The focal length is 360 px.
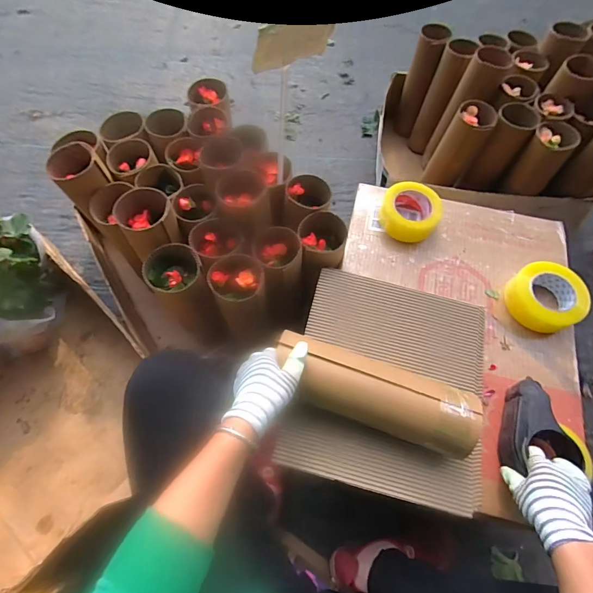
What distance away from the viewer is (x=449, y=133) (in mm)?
898

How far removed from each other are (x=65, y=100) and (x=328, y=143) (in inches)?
37.99

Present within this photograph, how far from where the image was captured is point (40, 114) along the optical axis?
50.04 inches

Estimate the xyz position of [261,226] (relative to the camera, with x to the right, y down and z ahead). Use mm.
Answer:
(-66, -132, 670)

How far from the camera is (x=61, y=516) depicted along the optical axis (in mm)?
765

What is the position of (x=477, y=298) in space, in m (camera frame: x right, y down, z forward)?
(0.361, 0.005, 0.711)

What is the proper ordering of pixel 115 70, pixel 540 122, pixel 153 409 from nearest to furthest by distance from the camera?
pixel 153 409, pixel 540 122, pixel 115 70

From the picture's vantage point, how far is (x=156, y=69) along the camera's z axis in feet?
4.426

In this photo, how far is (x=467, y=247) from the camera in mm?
764

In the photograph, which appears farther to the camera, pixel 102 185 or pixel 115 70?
pixel 115 70

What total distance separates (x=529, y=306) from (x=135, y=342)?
80.6 cm

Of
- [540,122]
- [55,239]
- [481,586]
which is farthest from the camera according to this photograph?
[55,239]

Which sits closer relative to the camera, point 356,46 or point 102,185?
point 102,185

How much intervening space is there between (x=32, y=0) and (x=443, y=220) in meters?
1.989

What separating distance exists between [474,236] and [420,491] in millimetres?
522

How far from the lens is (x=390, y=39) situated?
1.538 meters

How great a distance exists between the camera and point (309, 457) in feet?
1.910

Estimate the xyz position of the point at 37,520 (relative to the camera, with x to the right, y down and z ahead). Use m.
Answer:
(-0.557, 0.482, 0.768)

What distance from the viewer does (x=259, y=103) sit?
133.3 cm

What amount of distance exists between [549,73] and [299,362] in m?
1.042

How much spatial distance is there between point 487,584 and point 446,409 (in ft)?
1.317

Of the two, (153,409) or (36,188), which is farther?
(36,188)

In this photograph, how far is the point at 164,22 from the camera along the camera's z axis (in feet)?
4.828
